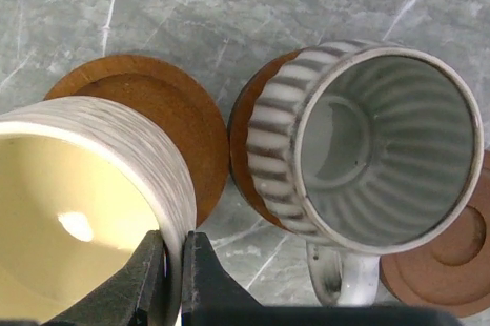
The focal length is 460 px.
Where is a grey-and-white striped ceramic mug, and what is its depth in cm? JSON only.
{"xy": [366, 127], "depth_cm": 26.3}
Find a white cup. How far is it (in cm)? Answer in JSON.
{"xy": [25, 205], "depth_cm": 18.7}
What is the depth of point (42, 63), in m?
0.247
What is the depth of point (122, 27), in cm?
25.0
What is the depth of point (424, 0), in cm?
26.9
